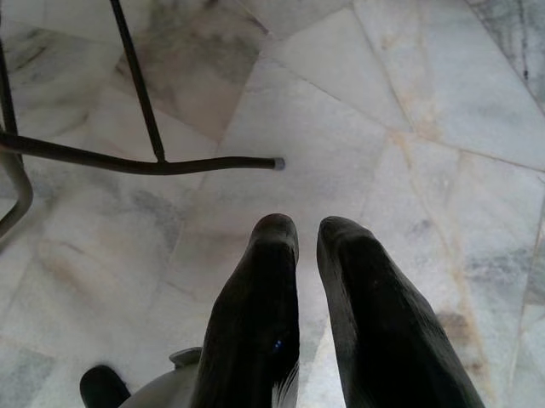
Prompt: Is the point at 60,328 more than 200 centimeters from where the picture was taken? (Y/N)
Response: N

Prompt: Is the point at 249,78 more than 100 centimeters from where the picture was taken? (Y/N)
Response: N

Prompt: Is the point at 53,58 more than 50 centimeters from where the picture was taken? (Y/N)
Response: Y

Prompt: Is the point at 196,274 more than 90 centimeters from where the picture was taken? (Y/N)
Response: N

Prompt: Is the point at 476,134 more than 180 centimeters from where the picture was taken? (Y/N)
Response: N

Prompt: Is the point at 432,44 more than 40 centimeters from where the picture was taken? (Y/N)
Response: Y

